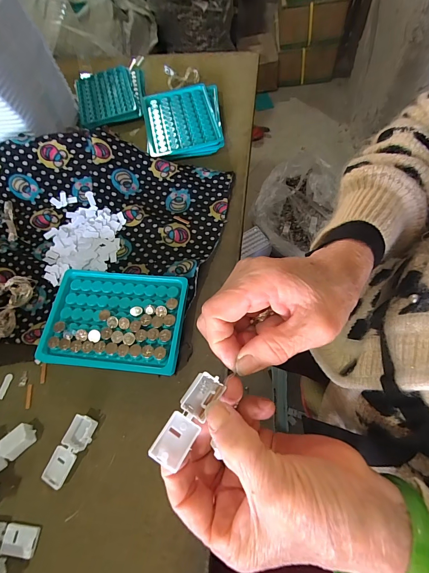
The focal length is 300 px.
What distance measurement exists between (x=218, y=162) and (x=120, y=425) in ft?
1.086

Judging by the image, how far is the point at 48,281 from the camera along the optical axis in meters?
0.332

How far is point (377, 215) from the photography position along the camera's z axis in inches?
9.18

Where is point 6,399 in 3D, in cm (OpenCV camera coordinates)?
(-20.1, 10.9, 29.0)

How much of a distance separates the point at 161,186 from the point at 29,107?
0.180 metres

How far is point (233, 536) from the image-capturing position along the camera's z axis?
15.8cm

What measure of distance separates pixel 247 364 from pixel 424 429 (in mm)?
175

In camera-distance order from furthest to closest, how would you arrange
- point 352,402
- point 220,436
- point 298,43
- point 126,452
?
point 298,43 > point 352,402 > point 126,452 > point 220,436

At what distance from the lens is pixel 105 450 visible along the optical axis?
261 millimetres

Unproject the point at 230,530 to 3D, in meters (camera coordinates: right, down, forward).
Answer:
(0.009, 0.130, 0.160)

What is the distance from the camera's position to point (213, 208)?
35.9cm

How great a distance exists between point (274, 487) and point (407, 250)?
244 millimetres

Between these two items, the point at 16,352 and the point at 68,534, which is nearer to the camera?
the point at 68,534

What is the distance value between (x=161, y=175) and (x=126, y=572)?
38.4 centimetres

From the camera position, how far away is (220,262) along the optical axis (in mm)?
334

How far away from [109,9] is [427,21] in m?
1.183

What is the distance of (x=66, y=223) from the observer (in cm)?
36.0

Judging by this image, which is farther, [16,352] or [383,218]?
[16,352]

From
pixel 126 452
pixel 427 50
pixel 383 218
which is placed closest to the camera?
pixel 383 218

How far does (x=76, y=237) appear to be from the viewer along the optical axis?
353 millimetres

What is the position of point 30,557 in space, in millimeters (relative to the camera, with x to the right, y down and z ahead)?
(-142, 209, 232)

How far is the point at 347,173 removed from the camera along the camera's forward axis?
281 millimetres

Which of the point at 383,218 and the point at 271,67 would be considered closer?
the point at 383,218
